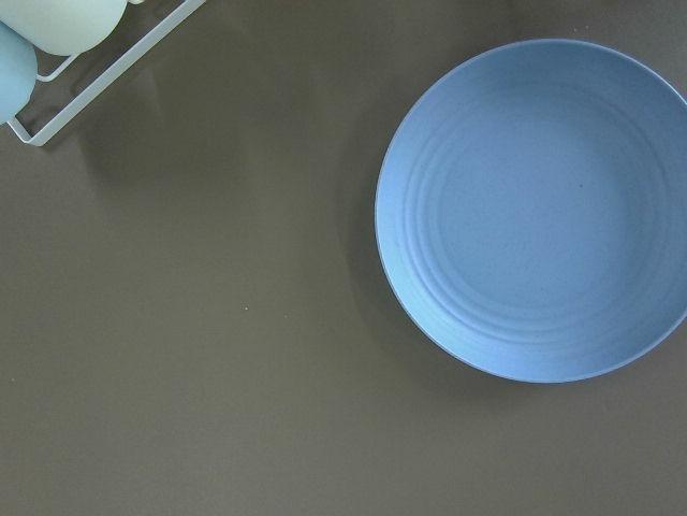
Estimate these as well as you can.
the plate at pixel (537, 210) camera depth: 35.3 cm
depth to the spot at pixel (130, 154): 37.3 cm
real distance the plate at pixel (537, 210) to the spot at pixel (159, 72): 29.3 cm
